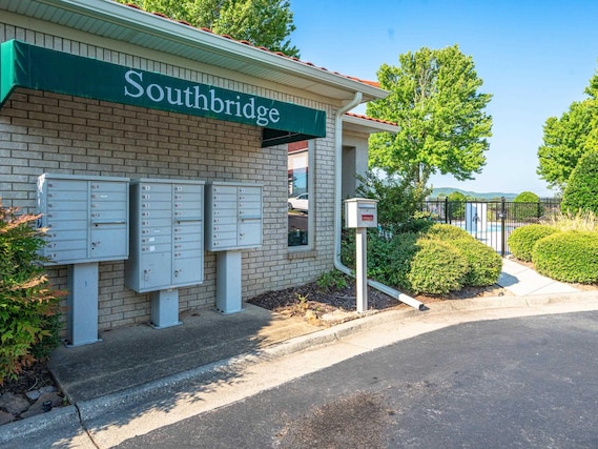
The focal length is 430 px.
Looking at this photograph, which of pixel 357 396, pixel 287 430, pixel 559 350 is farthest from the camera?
pixel 559 350

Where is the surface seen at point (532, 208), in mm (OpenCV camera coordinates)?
(9042, -612, 16697)

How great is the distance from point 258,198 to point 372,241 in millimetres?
2898

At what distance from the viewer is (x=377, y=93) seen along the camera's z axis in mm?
7919

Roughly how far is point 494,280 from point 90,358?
6882 mm

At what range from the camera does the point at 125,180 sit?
16.5 feet

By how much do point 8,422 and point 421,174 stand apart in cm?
3501

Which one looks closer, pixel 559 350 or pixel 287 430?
pixel 287 430

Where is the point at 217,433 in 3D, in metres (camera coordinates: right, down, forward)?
(-0.61, 1.56, 3.20)

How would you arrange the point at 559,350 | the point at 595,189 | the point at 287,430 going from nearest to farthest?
the point at 287,430 → the point at 559,350 → the point at 595,189

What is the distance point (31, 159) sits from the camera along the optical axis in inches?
189

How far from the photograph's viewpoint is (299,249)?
765 centimetres

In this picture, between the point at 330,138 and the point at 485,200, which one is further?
the point at 485,200

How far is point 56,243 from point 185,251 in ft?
4.99

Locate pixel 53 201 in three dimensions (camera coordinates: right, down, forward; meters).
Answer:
(-2.62, -0.25, 4.55)

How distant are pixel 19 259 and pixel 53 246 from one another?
100 centimetres

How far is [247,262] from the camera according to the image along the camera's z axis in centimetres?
689

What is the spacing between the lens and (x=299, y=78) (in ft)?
22.4

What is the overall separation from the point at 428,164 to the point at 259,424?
3238cm

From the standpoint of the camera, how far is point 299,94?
24.3 ft

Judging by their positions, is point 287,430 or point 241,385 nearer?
point 287,430

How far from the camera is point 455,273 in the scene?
23.4 feet

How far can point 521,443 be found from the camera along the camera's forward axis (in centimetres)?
313
